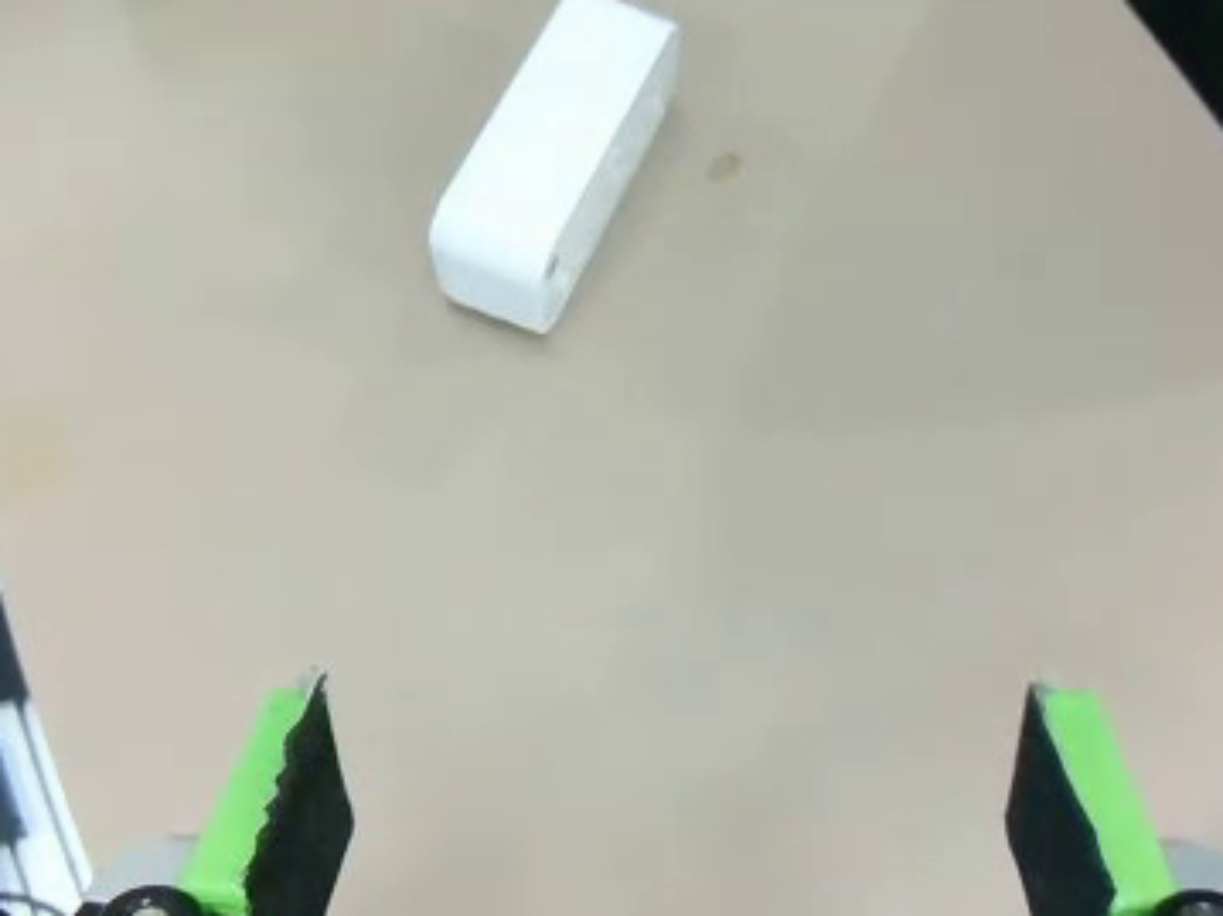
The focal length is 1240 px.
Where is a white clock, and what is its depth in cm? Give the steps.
Position in the image: (553, 158)
Edge pixels: (473, 309), (633, 8)
Span in pixels = √((633 - 473)² + (309 - 8)²) = 341 px
Real span ≈ 13.7 cm
Depth = focal length · real span / span in pixels = 1240 · 13.7 / 341 = 49.8 cm
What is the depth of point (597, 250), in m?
0.525
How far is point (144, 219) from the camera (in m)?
0.531
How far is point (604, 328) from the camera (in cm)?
51.0
